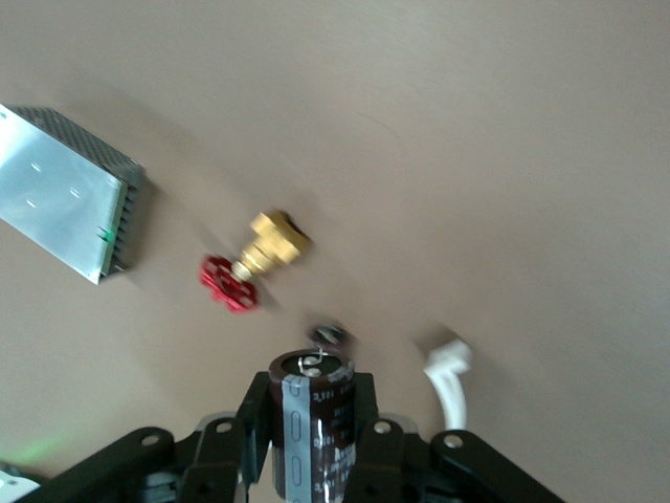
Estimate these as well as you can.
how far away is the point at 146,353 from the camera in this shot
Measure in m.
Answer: 0.39 m.
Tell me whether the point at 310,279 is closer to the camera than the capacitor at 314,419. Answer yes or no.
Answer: No.
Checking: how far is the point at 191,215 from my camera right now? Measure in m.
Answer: 0.33 m.
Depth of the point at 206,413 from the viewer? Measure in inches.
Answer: 15 in.
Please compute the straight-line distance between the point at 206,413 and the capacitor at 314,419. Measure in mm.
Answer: 295 mm.
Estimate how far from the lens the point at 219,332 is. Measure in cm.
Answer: 35 cm.
